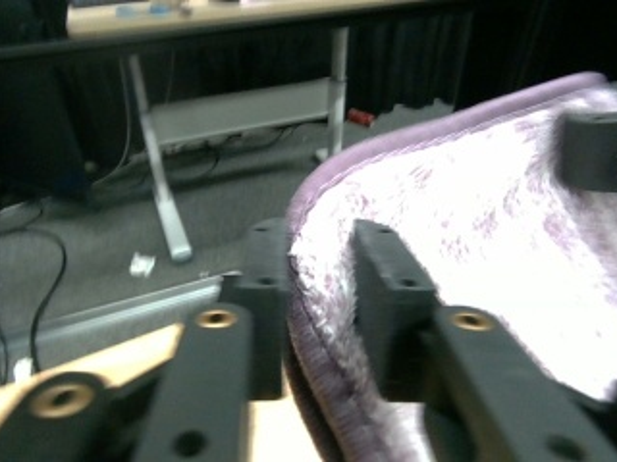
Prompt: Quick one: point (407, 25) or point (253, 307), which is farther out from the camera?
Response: Point (407, 25).

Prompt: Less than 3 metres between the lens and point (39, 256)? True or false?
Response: True.

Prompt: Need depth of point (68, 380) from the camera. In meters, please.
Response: 0.06 metres.

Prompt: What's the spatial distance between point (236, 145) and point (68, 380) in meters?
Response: 2.03 metres.

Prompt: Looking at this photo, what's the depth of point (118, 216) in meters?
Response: 1.55 metres.

